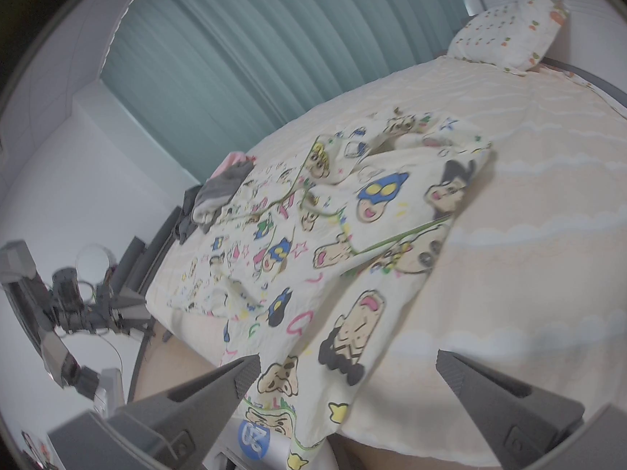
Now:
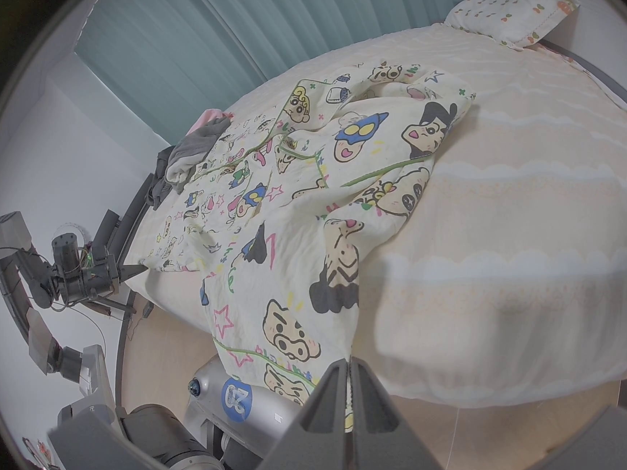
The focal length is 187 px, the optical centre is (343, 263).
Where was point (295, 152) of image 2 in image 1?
[318, 210]
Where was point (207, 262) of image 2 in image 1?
[233, 312]
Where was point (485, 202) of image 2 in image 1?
[508, 269]
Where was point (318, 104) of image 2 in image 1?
[337, 158]
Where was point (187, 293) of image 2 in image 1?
[212, 339]
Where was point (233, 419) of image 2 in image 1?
[248, 456]
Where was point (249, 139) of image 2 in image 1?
[272, 189]
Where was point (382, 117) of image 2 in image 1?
[403, 178]
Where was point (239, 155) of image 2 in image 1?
[263, 205]
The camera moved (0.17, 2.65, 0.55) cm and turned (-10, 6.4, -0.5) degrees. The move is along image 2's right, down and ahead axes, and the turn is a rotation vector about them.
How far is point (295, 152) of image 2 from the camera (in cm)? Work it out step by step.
Match in image 1: (318, 210)
Lens distortion: too large to triangulate
Depth by eye ~ 18.1 cm
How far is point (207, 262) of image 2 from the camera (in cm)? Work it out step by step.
Match in image 1: (233, 312)
Lens distortion: too large to triangulate
Depth by eye ~ 16.9 cm
